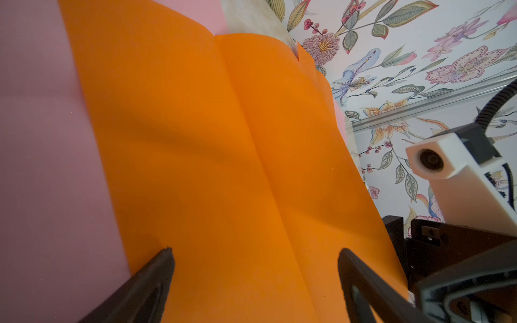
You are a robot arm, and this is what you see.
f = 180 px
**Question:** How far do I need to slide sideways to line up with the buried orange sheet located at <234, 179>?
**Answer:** Left by 1.6 centimetres.

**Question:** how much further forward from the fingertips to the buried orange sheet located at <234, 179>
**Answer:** 4.8 centimetres.

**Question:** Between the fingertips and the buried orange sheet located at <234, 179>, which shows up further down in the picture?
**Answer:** The fingertips.

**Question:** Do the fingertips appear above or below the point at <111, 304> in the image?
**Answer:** Above.

